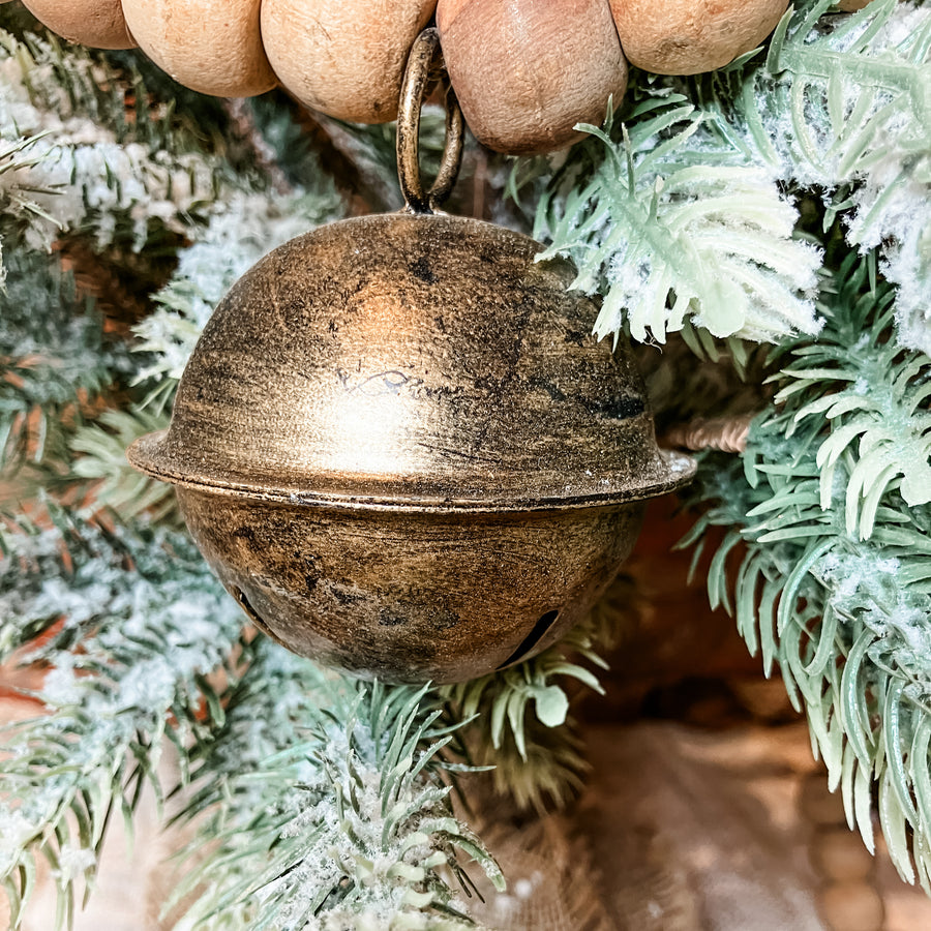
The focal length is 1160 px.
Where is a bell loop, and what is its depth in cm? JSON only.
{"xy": [410, 127], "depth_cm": 14.8}
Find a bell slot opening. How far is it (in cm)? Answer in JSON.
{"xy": [532, 638], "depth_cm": 15.1}
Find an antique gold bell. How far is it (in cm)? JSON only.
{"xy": [413, 440], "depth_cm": 13.2}
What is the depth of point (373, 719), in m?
0.165
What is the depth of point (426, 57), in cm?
14.4
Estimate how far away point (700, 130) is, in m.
0.149
